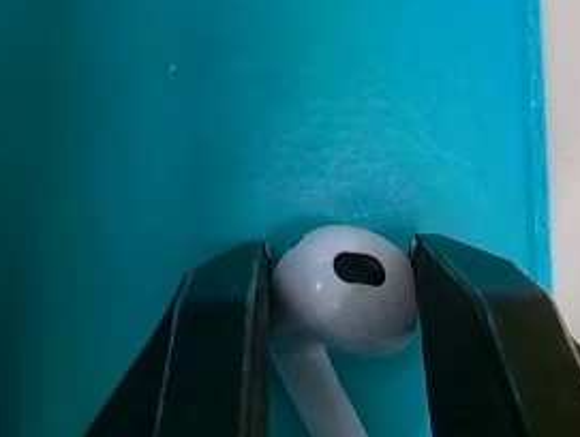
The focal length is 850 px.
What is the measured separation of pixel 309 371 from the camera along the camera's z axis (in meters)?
0.10

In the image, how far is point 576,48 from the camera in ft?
0.37

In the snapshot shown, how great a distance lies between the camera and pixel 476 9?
109mm

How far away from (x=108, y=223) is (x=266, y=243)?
0.064ft

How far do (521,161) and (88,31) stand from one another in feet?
0.19

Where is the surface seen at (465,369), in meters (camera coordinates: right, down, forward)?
(0.016, 0.013, 0.077)

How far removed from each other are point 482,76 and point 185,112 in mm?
39

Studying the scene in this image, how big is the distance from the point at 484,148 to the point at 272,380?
41 mm

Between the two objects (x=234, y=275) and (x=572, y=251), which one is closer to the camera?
(x=234, y=275)

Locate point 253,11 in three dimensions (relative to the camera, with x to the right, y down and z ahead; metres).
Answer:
(-0.005, -0.026, 0.103)

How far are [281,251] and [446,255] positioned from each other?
0.03 metres

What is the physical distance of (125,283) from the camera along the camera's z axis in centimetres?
10.1

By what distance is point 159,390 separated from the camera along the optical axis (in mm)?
68

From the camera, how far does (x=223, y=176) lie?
10.3cm

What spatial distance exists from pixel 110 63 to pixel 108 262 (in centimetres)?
2.4

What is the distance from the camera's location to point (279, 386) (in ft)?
0.34

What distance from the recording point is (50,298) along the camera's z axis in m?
0.10

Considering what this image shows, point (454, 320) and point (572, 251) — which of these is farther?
point (572, 251)

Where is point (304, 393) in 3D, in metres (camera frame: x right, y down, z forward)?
(0.002, 0.020, 0.100)

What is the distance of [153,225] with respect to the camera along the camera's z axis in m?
0.10
